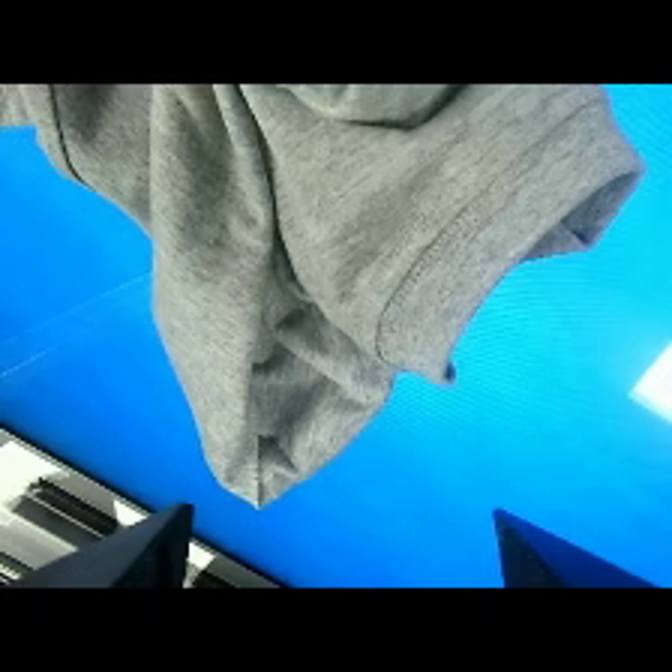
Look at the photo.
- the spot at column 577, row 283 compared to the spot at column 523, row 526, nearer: spot at column 523, row 526
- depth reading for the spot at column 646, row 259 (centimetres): 27.7
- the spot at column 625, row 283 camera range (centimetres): 28.3
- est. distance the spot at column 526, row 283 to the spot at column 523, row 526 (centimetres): 16.9
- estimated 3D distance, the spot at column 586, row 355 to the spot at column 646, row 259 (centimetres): 4.6
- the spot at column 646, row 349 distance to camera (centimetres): 29.5
